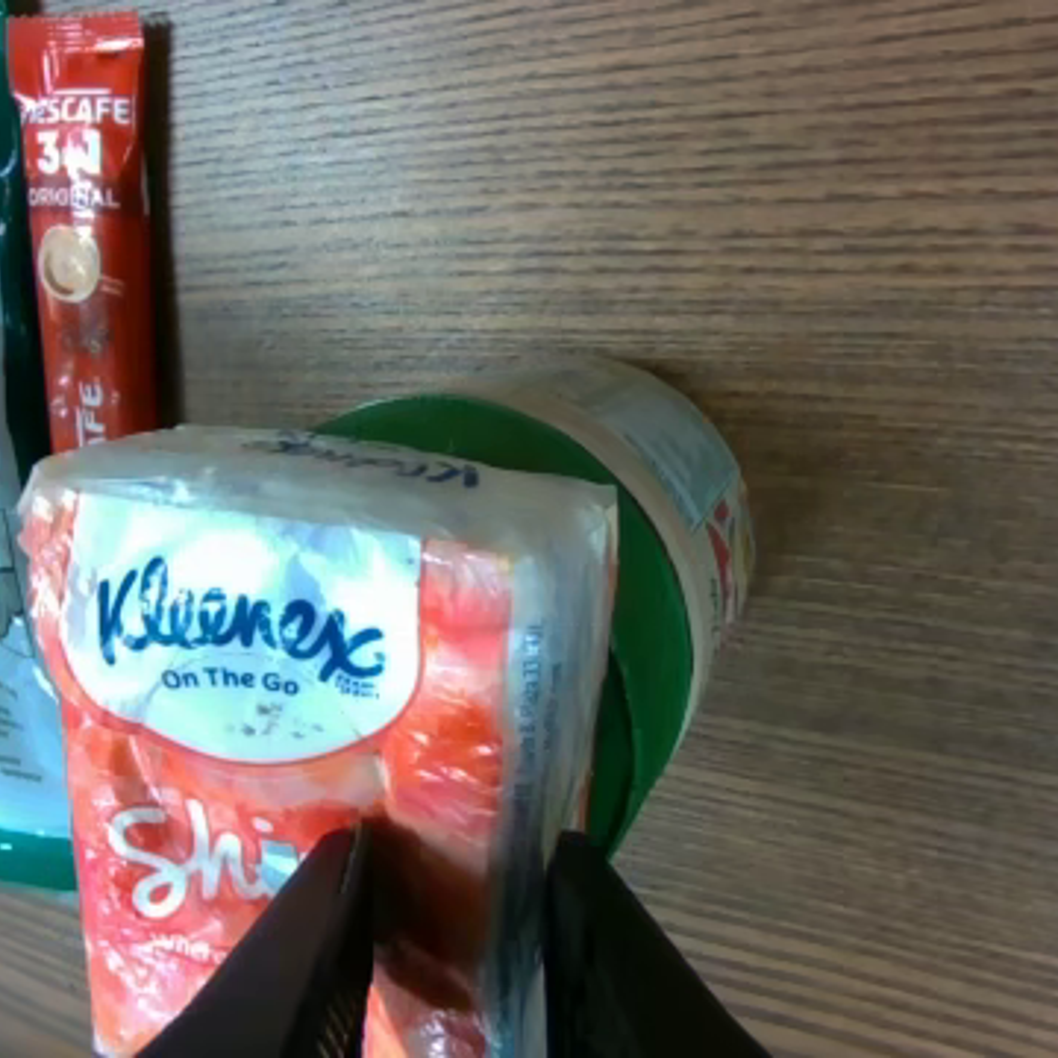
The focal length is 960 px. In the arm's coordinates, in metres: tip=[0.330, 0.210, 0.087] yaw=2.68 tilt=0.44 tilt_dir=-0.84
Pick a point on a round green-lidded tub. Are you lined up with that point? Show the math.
Round green-lidded tub: pixel (671, 545)
Where the gripper would land: (455, 876)
Error right in the image ≈ 0.011 m
Error up in the image ≈ 0.025 m
Image right, in the arm's axes = (cos(yaw), sin(yaw)) = (cos(2.68), sin(2.68)) = (-0.895, 0.445)
Image up, in the arm's axes = (-sin(yaw), cos(yaw)) = (-0.445, -0.895)
Move = error right * image right + error up * image up = 0.011 * (-0.895, 0.445) + 0.025 * (-0.445, -0.895) = (-0.021, -0.017) m
New position = tip + move = (0.330, 0.210) + (-0.021, -0.017) = (0.309, 0.193) m
Distance to move = sqrt((-0.021)^2 + (-0.017)^2) = 0.027 m
Lined up (within 0.02 m)? 0.027 >= 0.02, so no
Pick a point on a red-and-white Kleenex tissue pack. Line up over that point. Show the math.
Red-and-white Kleenex tissue pack: pixel (298, 662)
Where the gripper would land: (455, 876)
Error right in the image ≈ -0.011 m
Error up in the image ≈ 0.026 m
Image right, in the arm's axes = (cos(yaw), sin(yaw)) = (cos(2.68), sin(2.68)) = (-0.895, 0.445)
Image up, in the arm's axes = (-sin(yaw), cos(yaw)) = (-0.445, -0.895)
Move = error right * image right + error up * image up = -0.011 * (-0.895, 0.445) + 0.026 * (-0.445, -0.895) = (-0.002, -0.028) m
New position = tip + move = (0.330, 0.210) + (-0.002, -0.028) = (0.328, 0.182) m
Distance to move = sqrt((-0.002)^2 + (-0.028)^2) = 0.028 m
Lined up before moving (within 0.02 m)? 0.028 >= 0.02, so no
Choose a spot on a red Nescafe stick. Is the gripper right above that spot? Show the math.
Red Nescafe stick: pixel (86, 251)
Where the gripper would land: (455, 876)
Error right in the image ≈ -0.128 m
Error up in the image ≈ 0.062 m
Image right, in the arm's axes = (cos(yaw), sin(yaw)) = (cos(2.68), sin(2.68)) = (-0.895, 0.445)
Image up, in the arm's axes = (-sin(yaw), cos(yaw)) = (-0.445, -0.895)
Move = error right * image right + error up * image up = -0.128 * (-0.895, 0.445) + 0.062 * (-0.445, -0.895) = (0.087, -0.112) m
New position = tip + move = (0.330, 0.210) + (0.087, -0.112) = (0.417, 0.098) m
Distance to move = sqrt(0.087^2 + (-0.112)^2) = 0.142 m
Lined up (within 0.02 m)? 0.142 >= 0.02, so no
